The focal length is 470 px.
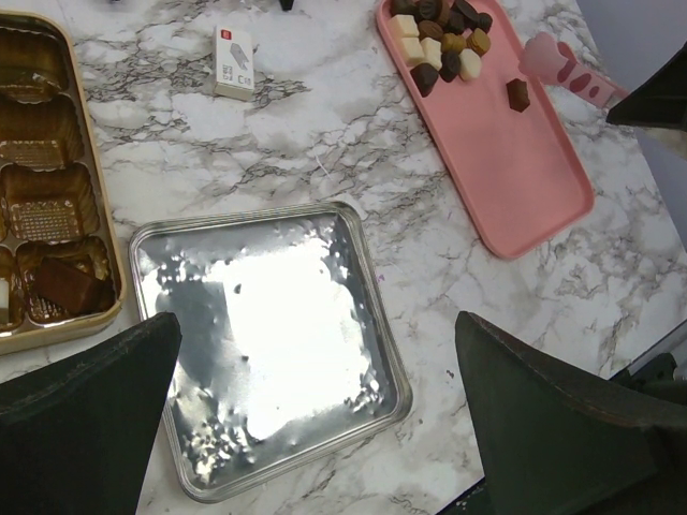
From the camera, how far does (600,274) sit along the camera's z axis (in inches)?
22.48

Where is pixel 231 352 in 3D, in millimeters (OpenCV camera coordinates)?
(-78, 66, 322)

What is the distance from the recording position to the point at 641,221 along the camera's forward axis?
656 millimetres

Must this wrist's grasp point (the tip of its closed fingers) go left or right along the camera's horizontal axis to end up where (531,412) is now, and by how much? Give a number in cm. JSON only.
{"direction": "right", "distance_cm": 4.7}

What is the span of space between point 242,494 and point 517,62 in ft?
1.898

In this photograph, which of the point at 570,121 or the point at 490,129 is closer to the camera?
the point at 490,129

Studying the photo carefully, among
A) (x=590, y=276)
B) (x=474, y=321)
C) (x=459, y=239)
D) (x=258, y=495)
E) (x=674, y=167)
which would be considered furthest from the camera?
(x=674, y=167)

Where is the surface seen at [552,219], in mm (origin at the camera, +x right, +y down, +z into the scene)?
(245, -45, 546)

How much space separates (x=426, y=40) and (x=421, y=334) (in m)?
0.314

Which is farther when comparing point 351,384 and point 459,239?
point 459,239

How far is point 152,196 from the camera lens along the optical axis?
326mm

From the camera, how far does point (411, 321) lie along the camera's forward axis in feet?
1.344

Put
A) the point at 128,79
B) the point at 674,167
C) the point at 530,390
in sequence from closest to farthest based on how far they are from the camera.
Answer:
the point at 530,390 → the point at 128,79 → the point at 674,167

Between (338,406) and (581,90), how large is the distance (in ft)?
1.257

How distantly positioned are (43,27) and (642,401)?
13.05 inches

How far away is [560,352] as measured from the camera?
496mm

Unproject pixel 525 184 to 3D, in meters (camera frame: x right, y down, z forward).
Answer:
(0.210, -0.085, 0.539)

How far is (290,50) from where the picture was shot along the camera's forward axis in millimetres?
423

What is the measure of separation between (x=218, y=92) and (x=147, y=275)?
16.0cm

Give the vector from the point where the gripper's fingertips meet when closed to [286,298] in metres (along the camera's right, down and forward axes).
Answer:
(-0.035, 0.011, 0.204)

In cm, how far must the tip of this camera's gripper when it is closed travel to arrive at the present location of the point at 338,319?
22.4

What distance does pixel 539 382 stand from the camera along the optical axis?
90 mm

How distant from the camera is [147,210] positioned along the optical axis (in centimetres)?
32.1

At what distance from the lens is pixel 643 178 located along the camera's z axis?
0.692 m

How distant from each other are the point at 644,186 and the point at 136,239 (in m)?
0.702

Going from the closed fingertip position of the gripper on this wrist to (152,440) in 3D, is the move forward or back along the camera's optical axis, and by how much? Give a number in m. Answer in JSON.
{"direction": "back", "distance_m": 0.023}

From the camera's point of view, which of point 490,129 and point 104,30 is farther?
point 490,129
